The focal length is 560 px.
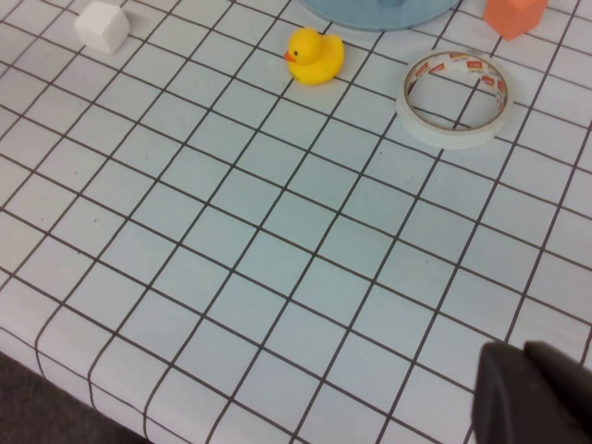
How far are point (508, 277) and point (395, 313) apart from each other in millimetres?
86

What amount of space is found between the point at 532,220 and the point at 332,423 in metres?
0.21

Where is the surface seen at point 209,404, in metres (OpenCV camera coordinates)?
(-0.053, 0.119, 0.377)

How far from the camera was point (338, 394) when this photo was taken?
376 millimetres

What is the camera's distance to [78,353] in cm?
39.8

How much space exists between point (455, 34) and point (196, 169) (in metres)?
0.27

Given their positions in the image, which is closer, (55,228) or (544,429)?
(544,429)

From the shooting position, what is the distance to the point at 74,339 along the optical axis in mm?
403

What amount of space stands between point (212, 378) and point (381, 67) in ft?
1.00

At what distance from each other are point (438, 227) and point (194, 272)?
0.618 feet

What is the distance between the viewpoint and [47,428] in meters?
1.09

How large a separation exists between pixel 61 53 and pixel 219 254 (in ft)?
0.87

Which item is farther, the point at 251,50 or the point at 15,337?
the point at 251,50

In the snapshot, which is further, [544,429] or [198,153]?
[198,153]

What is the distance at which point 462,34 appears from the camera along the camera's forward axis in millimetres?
512

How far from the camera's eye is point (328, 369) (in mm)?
383

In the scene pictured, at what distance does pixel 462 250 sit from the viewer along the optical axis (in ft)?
1.37

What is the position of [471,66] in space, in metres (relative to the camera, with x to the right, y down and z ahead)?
(0.158, -0.140, 0.486)

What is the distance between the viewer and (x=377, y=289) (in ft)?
1.34

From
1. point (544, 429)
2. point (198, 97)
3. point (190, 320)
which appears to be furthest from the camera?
point (198, 97)

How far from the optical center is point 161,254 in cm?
42.9

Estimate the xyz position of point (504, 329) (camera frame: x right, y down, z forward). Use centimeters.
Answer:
(14.9, 7.0, 39.0)

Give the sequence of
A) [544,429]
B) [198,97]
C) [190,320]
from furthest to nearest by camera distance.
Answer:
[198,97], [190,320], [544,429]
